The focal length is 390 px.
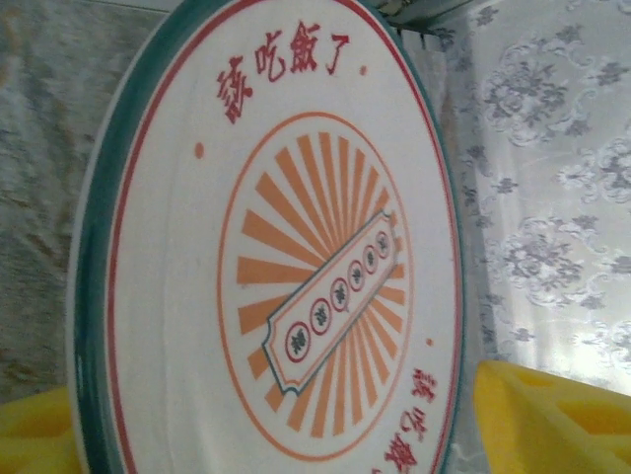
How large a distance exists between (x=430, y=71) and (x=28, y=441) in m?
0.239

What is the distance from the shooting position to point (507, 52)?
25.4 cm

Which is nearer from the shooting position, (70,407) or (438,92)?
(70,407)

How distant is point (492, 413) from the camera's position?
0.083 m

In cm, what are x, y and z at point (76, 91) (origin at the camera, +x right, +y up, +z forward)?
(-6.3, 3.8, 9.9)

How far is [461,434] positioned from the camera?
25.0 cm

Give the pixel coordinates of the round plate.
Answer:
[266, 257]

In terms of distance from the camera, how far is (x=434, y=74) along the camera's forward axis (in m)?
0.231

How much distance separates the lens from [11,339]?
0.089 m

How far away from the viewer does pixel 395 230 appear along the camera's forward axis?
19.1cm

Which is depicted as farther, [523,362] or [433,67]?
[523,362]

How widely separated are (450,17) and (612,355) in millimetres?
256

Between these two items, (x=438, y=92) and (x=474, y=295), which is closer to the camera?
(x=438, y=92)

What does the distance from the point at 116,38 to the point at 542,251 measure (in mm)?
278

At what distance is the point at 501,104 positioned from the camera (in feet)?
0.870

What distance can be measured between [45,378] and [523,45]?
296mm

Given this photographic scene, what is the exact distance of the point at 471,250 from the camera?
0.305 meters

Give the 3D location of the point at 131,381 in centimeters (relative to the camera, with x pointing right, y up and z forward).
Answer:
(-3.7, -2.8, 7.6)
